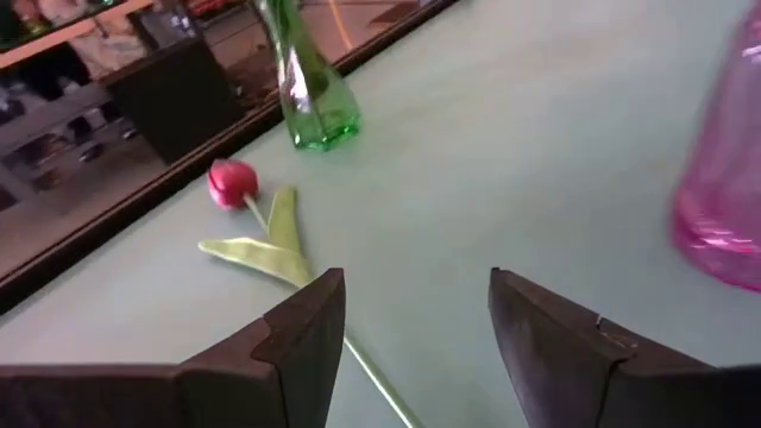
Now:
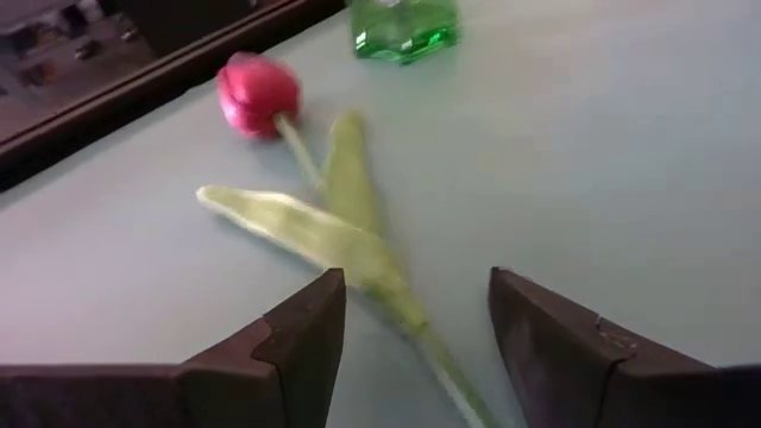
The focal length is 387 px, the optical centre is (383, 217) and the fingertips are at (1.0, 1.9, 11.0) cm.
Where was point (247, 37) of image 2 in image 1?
[223, 146]
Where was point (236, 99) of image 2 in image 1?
[218, 188]
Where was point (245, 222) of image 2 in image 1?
[225, 258]
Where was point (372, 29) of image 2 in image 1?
[302, 130]
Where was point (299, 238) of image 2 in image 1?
[256, 260]
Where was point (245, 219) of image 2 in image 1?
[226, 256]
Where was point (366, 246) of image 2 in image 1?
[292, 259]
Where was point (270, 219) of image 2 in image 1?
[240, 252]
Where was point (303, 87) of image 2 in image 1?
[262, 174]
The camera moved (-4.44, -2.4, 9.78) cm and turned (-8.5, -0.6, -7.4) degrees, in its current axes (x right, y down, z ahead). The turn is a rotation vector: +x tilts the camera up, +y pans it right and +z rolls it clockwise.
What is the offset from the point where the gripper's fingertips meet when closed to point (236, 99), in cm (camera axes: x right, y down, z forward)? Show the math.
Match in image 1: (218, 188)
Lens distortion: small
Without the rotation = (218, 188) rotated by (8.5, 0.6, 7.4) degrees = (227, 108)
Shift in x = 227 - 236 = -9 px, too small to triangulate
Estimated depth ≈ 16.4 cm
Right of the camera = (x - centre x) * depth / focal length = (236 - 383) * 16.4 / 387 = -6.2 cm
Down from the camera = (y - centre y) * depth / focal length = (99 - 217) * 16.4 / 387 = -5.0 cm
Offset = (right, down, depth) - fingertips = (-6.2, -5.0, 16.4) - (1.0, 1.9, 11.0) = (-7.2, -6.9, 5.4) cm
If I closed now, would that point be between the fingertips? no
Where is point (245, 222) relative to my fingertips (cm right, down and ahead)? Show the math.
Match in image 1: (225, 258)
Lens distortion: small
Without the rotation = (225, 258) rotated by (8.5, 0.6, 7.4) degrees = (230, 180)
Shift in y = 180 - 222 = -42 px
Pixels from centre = 180 - 217 = -37 px
Depth = (focal length * move down - pixels from centre * move ahead) / shift = (387 * (-2.4) - (-37) * 9.78) / (-42) = (-928.8 - (-361.86)) / (-42) = -566.94 / (-42) = 13.5 cm
Right of the camera = (x - centre x) * depth / focal length = (245 - 383) * 13.5 / 387 = -4.8 cm
Down from the camera = (y - centre y) * depth / focal length = (222 - 217) * 13.5 / 387 = 0.2 cm
Offset = (right, down, depth) - fingertips = (-4.8, 0.2, 13.5) - (1.0, 1.9, 11.0) = (-5.8, -1.7, 2.5) cm
If I closed now, would that point be between the fingertips? no
